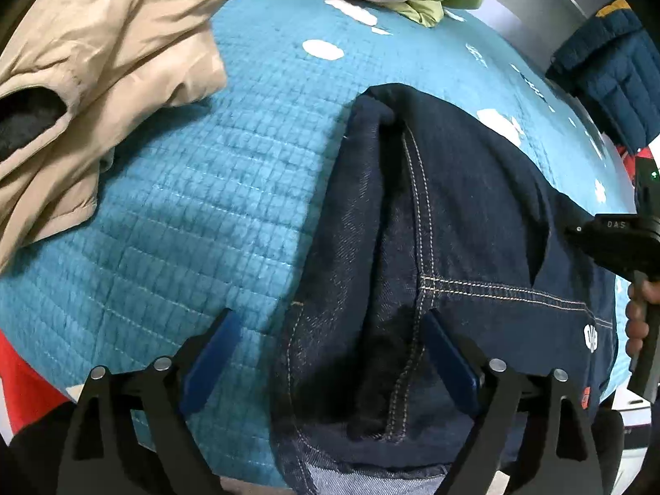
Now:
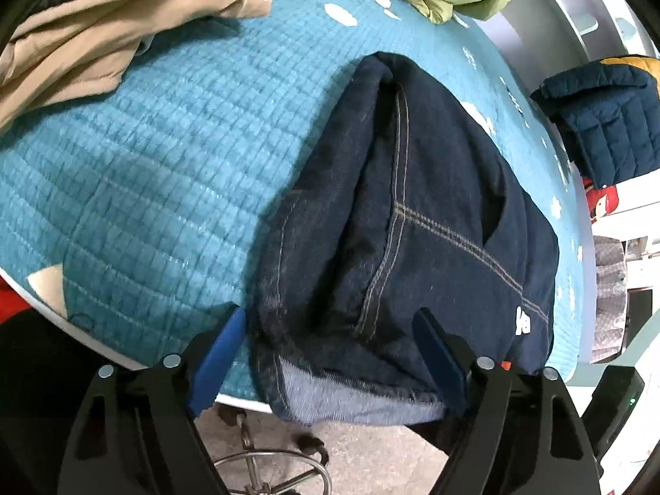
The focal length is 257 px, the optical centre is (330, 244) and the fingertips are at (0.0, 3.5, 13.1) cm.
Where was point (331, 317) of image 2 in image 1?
[355, 427]
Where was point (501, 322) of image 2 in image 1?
[560, 356]
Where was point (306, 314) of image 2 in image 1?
[327, 422]
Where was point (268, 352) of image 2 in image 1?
[291, 459]
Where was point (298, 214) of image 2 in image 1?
[301, 334]
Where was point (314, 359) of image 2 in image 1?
[341, 458]
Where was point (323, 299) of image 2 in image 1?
[341, 405]
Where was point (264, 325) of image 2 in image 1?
[283, 440]
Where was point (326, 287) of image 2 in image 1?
[343, 393]
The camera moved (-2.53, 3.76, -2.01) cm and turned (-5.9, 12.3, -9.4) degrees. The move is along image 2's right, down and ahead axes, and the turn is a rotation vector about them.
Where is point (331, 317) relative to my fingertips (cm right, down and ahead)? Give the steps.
Same point in image 1: (355, 427)
Lens distortion: too large to triangulate
Depth ≈ 12.5 cm
Right of the camera ≈ 0.1 cm
Down from the camera ≈ 3.7 cm
Offset = (right, down, depth) - fingertips = (0.1, 3.7, 12.5) - (0.0, 3.5, 13.1) = (0.1, 0.2, -0.6) cm
Between the fingers? yes
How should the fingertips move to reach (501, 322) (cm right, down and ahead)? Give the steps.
Same point in image 1: (560, 356)
Lens distortion: too large to triangulate
Depth ≈ 18.2 cm
Right of the camera ≈ 15.2 cm
Down from the camera ≈ 6.9 cm
Offset = (right, down, depth) - fingertips = (15.2, 6.9, 18.2) - (0.0, 3.5, 13.1) = (15.2, 3.4, 5.1) cm
Between the fingers? no
